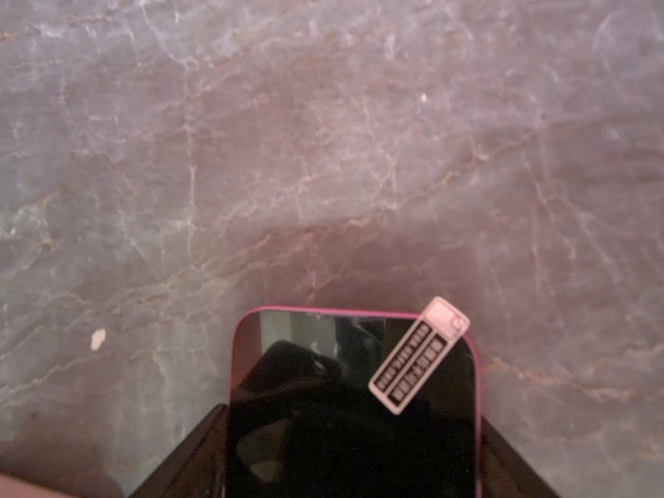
The alignment correction needed for the small white sticker @ (417, 346) in the gripper's own frame is 21 millimetres to the right and 33 millimetres up.
